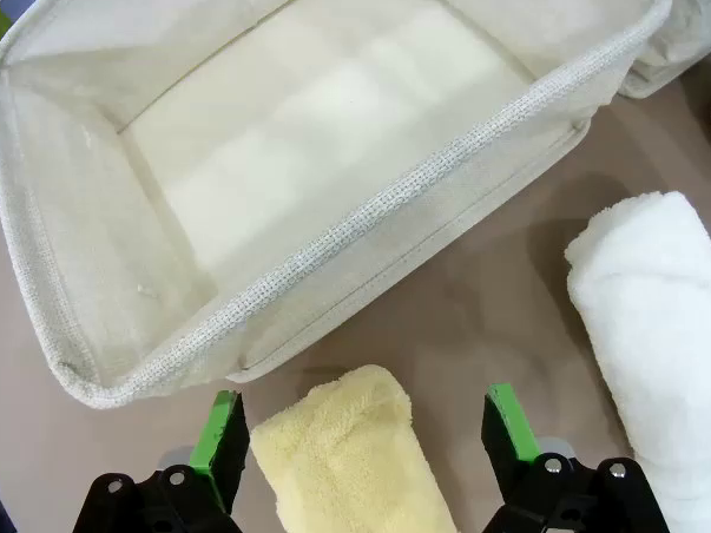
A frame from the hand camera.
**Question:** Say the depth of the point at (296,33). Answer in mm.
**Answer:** 265

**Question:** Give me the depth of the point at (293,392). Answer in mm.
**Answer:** 239

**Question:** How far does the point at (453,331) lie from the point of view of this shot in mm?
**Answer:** 232

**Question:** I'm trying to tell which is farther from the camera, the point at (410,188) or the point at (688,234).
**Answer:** point at (688,234)

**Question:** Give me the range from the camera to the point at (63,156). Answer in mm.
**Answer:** 178

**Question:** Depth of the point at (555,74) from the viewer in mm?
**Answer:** 114

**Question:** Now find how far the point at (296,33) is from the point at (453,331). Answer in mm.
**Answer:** 222

